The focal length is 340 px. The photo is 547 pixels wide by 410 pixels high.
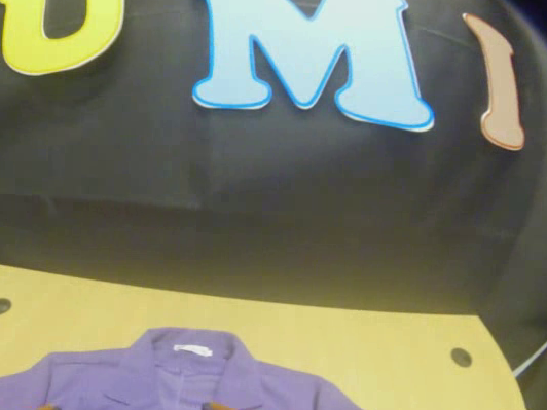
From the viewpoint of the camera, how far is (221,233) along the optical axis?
0.542 metres

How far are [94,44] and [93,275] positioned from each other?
0.501 m

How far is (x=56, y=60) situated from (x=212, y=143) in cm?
33.4

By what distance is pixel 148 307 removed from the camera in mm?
501

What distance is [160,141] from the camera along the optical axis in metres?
0.500

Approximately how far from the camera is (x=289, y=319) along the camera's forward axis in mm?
548

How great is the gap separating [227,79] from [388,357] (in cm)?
54.9

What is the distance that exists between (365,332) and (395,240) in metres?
0.184

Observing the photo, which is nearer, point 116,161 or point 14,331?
point 14,331

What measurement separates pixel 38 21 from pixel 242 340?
0.746 meters

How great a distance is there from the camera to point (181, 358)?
0.385 meters

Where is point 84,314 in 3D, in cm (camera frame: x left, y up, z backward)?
(29.4, -20.0, -43.7)

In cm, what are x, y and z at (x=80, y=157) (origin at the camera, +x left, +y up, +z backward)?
(32.2, 10.5, -50.0)

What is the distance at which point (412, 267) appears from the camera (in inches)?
23.10

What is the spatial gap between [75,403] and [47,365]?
80 millimetres

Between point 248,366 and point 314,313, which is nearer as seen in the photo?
point 248,366

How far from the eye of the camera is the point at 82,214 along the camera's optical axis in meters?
0.522

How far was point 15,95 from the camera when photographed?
18.18 inches

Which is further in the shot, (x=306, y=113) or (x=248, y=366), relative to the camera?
(x=306, y=113)

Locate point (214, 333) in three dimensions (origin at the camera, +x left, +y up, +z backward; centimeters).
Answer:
(7.5, -20.6, -43.5)

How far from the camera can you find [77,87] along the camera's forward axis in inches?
18.56
